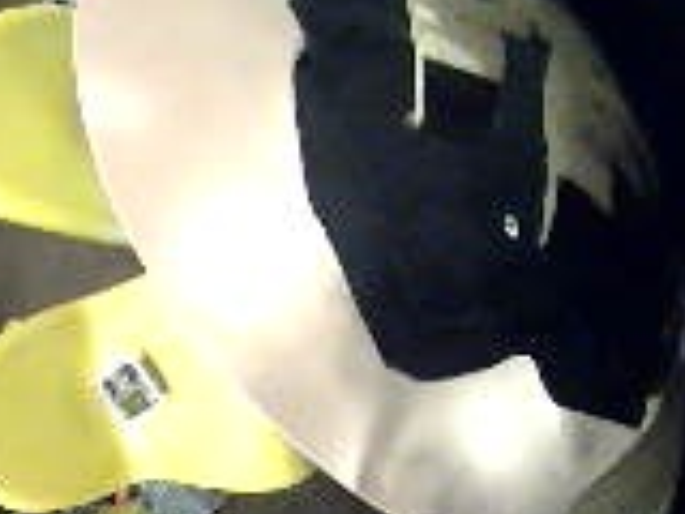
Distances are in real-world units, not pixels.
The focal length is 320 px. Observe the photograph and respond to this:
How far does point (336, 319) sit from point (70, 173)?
408mm

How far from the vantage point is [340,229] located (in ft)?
0.788

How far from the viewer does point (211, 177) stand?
25.4cm

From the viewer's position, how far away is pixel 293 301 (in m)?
0.250

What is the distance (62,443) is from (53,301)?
1.089m

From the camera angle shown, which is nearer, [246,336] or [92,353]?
[246,336]

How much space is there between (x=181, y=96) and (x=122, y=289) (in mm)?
499

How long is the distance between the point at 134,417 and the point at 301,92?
27.95 inches

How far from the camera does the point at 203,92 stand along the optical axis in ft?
0.840

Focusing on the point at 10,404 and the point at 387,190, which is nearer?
the point at 387,190

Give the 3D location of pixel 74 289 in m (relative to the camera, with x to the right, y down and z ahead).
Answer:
(-1.163, 0.085, 1.123)

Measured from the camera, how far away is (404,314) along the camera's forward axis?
9.38 inches

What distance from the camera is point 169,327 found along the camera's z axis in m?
0.588

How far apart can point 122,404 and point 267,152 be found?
66.3 cm

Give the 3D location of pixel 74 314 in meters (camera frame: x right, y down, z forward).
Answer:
(-0.544, 0.099, 0.515)

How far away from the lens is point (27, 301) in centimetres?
113.5

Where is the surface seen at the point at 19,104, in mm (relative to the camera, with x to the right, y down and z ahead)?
(-391, -268, 301)

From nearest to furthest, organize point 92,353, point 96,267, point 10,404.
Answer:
point 10,404
point 92,353
point 96,267

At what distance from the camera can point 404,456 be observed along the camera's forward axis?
24.3 cm

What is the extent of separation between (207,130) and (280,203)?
86mm

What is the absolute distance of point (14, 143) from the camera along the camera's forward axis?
0.937ft

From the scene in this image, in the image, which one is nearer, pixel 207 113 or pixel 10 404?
pixel 207 113

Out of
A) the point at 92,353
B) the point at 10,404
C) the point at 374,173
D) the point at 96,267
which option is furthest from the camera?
the point at 96,267
